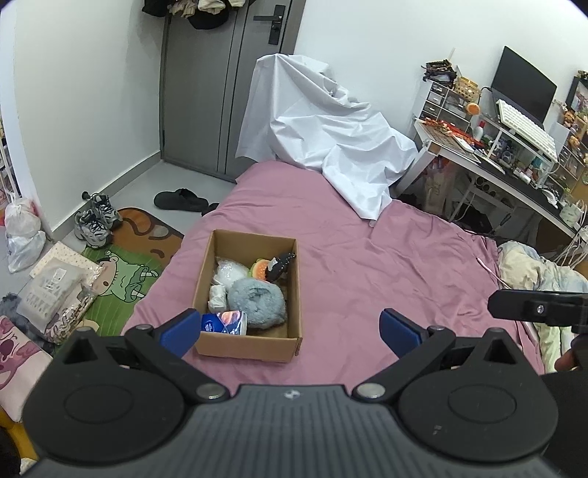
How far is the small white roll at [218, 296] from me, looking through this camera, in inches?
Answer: 17.3
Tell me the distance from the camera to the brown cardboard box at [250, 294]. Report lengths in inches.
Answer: 16.7
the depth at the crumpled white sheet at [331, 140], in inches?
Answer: 36.8
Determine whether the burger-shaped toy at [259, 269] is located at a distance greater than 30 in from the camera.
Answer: no
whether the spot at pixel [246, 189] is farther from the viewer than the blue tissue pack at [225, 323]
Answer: yes
